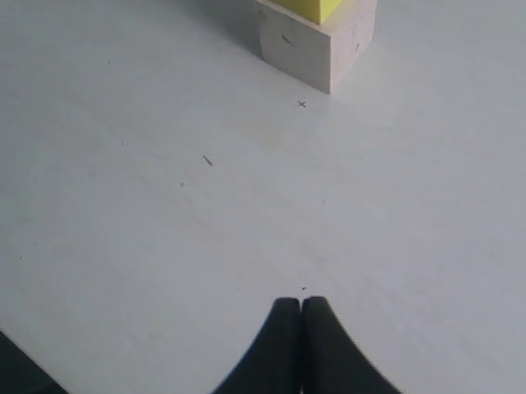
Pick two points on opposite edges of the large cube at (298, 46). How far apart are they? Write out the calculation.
True size ≈ 10.3 cm
Opposite edges: (261, 46), (365, 46)
Size in the image = 365 − 261 = 104 px
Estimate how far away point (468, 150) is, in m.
0.41
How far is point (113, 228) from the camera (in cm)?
41.1
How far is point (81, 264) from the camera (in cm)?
39.9
